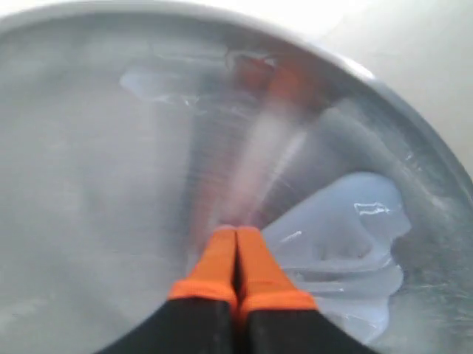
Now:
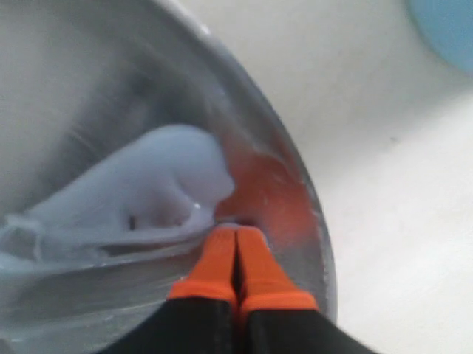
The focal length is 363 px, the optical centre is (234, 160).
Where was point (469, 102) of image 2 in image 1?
out of view
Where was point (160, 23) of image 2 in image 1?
[350, 95]
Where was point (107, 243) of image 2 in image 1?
[298, 269]
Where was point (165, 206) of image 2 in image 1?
[345, 240]
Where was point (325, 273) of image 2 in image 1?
out of view
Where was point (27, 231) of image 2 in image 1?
hidden
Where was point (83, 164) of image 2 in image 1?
[284, 204]
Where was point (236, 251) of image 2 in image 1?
on the gripper
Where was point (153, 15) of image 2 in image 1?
[345, 90]
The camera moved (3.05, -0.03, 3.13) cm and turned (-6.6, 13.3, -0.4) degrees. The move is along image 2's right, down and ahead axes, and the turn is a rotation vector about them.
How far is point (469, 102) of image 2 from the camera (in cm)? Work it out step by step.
Match in image 1: out of view, so can't triangulate
Estimated depth ≈ 13.9 cm
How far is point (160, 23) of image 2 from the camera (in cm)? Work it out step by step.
Match in image 1: (350, 95)
Lens distortion: small
Corrected for the turn = (350, 95) rotated by (6.6, -13.3, 0.4) degrees = (264, 55)
Disparity in x = 264 − 160 = 104 px
Pixels from centre = 264 − 234 = 30 px
Depth = (focal length × move right − pixels from centre × move ahead) ÷ disparity = (363 × 3.05 − 30 × 3.13) ÷ 104 = (1107.15 − 93.9) ÷ 104 = 1013.25 ÷ 104 = 9.7 cm
